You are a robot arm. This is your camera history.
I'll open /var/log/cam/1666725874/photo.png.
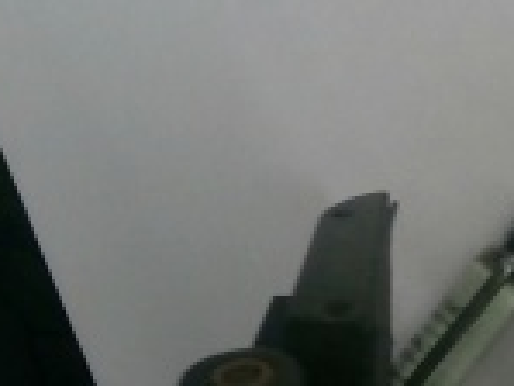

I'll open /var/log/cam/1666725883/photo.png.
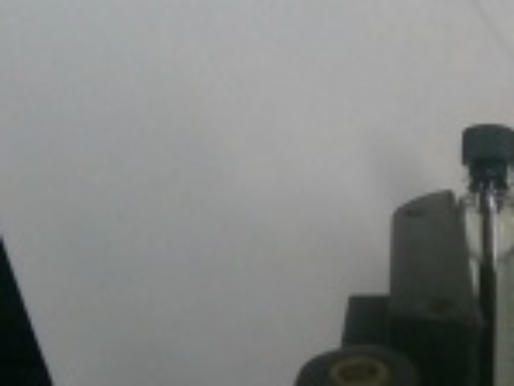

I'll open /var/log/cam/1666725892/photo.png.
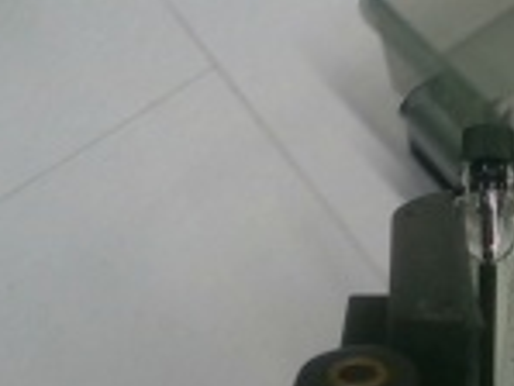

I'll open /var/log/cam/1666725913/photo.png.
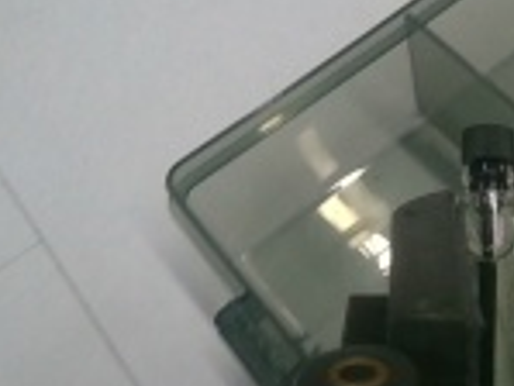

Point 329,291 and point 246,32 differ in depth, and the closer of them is point 329,291.
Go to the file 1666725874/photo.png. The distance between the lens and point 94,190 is 15.4 cm.
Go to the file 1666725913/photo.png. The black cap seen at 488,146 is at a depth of 9.4 cm.
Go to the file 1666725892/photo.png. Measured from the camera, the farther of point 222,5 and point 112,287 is point 222,5.
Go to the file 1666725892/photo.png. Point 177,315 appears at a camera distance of 19.1 cm.
